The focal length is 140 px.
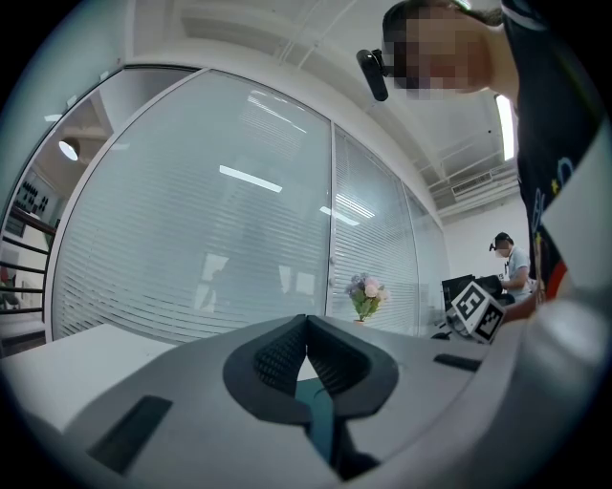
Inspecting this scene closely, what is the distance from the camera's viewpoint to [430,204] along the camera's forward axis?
2390 mm

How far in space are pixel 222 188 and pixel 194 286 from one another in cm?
36.0

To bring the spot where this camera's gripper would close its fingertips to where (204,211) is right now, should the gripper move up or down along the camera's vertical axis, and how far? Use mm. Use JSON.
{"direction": "up", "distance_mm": 164}

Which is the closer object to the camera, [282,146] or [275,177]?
[275,177]

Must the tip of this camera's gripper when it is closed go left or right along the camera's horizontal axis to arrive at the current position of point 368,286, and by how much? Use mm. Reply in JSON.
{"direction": "right", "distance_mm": 222}

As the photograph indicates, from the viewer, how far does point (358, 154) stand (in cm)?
112.8

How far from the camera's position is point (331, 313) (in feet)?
1.913

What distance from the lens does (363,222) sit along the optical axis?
881 millimetres

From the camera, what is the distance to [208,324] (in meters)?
0.359

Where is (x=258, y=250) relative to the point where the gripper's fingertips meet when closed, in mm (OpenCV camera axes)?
(-182, -27, 392)

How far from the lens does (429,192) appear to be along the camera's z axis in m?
2.758

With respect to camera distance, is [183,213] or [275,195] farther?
[275,195]

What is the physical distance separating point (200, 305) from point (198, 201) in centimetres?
34.7

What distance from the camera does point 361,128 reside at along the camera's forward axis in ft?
4.696

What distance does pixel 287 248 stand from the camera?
0.562 m

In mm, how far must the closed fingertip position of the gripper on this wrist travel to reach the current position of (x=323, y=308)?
520

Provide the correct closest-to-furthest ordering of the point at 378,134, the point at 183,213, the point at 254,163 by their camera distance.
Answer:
the point at 183,213
the point at 254,163
the point at 378,134

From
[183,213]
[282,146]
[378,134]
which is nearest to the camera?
[183,213]

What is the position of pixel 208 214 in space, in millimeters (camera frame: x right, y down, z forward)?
(-340, -100, 440)

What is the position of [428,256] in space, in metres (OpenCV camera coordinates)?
(1.570, 0.171, 1.541)

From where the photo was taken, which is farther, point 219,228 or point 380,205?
point 380,205

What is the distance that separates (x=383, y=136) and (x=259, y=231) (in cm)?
260.9

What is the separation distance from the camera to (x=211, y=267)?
408 mm

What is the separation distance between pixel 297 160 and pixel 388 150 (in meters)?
1.844

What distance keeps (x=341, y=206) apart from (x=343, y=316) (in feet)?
1.907

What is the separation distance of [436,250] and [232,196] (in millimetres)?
2741

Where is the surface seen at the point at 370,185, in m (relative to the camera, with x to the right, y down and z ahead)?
(0.512, -0.467, 1.070)
